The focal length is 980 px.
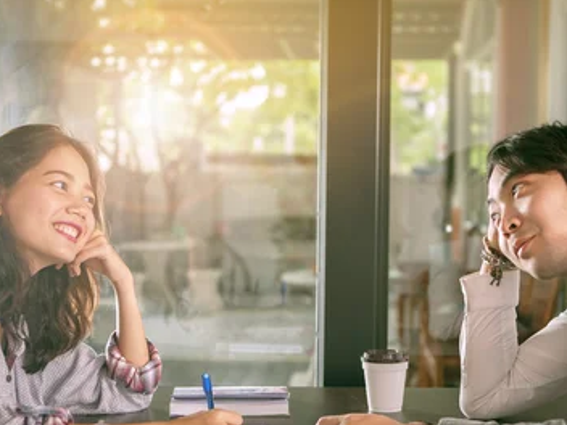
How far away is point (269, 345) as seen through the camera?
3093mm

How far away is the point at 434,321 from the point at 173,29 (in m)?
1.28

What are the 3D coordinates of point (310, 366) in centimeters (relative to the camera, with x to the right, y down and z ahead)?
(8, 48, 306)

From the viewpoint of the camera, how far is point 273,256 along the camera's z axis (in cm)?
318

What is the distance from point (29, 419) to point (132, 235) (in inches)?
64.1

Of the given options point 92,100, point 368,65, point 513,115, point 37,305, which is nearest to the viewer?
point 37,305

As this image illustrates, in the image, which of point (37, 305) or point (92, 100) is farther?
point (92, 100)

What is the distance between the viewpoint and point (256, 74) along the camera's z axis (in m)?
3.09

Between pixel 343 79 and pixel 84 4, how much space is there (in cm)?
101

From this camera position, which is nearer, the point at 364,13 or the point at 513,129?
the point at 364,13

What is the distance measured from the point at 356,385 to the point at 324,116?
27.2 inches

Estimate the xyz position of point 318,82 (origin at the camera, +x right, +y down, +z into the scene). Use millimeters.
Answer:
(96, -359, 2742)

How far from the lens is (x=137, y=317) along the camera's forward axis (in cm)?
199

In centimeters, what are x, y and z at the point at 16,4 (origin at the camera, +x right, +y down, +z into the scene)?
(-78, -61, 296)

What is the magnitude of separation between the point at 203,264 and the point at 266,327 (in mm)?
285

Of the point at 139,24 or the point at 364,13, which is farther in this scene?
the point at 139,24

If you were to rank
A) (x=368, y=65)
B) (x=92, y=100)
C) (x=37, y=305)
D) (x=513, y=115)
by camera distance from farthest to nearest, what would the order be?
(x=513, y=115) > (x=92, y=100) > (x=368, y=65) > (x=37, y=305)

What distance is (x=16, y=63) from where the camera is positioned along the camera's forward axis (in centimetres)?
292

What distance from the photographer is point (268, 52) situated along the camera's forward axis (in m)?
3.08

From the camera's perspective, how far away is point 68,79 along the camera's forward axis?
2.96m

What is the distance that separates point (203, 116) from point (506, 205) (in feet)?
4.85

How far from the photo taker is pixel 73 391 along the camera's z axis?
1.87 meters

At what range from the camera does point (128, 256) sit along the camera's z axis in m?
3.06
